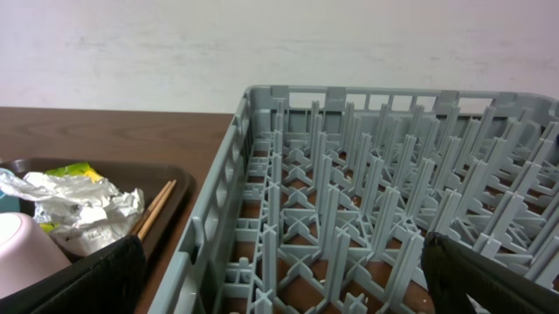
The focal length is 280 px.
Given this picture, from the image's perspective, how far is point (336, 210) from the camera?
25.8 centimetres

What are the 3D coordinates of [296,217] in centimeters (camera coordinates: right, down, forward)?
(2.3, 7.1, 32.6)

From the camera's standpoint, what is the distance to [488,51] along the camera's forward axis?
52.0 centimetres

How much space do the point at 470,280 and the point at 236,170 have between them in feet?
0.888

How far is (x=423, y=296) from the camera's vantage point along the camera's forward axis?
0.253 m

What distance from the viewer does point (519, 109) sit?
1.437ft

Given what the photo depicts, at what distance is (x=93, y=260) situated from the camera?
7.4 centimetres

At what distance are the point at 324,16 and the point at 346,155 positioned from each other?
260mm

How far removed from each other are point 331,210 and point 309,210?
0.069 m

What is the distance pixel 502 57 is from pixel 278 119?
450mm

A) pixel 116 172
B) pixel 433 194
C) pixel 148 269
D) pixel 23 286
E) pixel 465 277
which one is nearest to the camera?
pixel 465 277

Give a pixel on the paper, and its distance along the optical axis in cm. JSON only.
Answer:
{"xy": [79, 205], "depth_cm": 30.2}

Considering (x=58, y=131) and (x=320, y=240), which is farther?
(x=58, y=131)

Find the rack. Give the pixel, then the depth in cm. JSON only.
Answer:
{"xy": [367, 201], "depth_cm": 32.1}

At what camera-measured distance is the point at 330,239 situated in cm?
27.1

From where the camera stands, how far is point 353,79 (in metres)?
0.563

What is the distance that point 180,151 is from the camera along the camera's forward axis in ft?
1.586

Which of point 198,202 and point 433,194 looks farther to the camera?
point 433,194

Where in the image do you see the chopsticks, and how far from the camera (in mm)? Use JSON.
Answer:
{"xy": [156, 208], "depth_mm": 345}

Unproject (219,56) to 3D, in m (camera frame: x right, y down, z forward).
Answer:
(-0.113, -0.197, 0.560)
